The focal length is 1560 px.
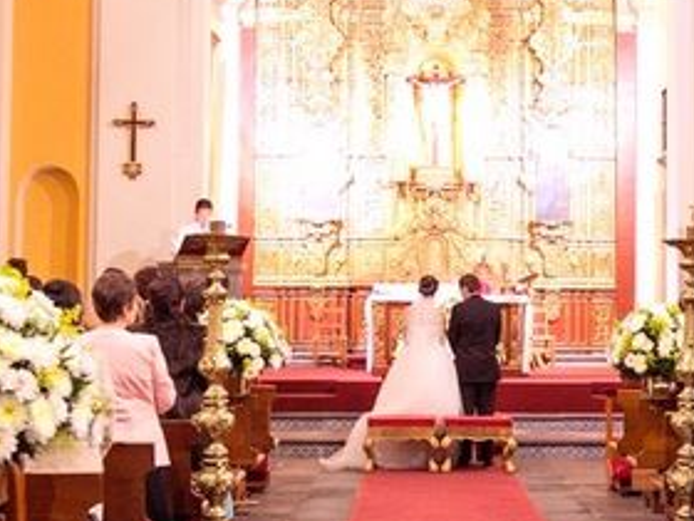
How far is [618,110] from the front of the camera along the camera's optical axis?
66.7 ft

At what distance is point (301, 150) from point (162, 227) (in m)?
5.93

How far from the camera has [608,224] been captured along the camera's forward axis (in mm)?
20113

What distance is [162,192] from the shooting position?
48.1ft

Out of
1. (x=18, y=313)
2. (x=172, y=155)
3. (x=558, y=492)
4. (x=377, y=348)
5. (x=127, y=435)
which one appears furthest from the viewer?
(x=377, y=348)

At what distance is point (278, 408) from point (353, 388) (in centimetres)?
81

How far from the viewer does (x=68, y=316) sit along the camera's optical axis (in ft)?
18.2

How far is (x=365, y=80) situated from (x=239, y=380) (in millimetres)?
10550

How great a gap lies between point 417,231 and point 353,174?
1.18 metres

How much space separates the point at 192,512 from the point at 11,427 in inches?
146

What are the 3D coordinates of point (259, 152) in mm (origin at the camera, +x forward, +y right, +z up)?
(20351, -1137, 1402)

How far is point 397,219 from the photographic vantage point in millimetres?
20057

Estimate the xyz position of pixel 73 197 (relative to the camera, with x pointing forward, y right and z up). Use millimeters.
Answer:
(15023, -2598, 603)

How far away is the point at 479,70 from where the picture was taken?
20291 mm

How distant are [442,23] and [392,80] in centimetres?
98

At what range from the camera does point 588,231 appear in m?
20.1

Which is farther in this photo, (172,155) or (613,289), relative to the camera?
(613,289)

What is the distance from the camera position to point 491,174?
2028cm

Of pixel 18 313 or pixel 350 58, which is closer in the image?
pixel 18 313

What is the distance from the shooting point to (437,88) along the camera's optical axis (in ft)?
65.9

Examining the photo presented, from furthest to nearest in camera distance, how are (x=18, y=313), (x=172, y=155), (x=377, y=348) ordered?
1. (x=377, y=348)
2. (x=172, y=155)
3. (x=18, y=313)

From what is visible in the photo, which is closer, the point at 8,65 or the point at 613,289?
the point at 8,65

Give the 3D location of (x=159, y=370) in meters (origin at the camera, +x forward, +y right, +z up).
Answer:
(6.95, -0.82, -0.49)
